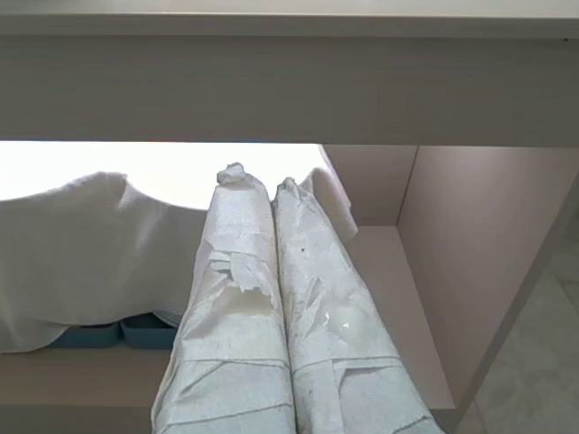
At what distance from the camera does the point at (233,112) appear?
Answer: 43.1 cm
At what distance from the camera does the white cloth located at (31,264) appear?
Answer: 63.8 cm
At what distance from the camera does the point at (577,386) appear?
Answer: 128.7 cm
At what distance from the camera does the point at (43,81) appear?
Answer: 39.6 cm
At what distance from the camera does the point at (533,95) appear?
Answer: 44.9 cm
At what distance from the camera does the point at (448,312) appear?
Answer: 76.5 cm
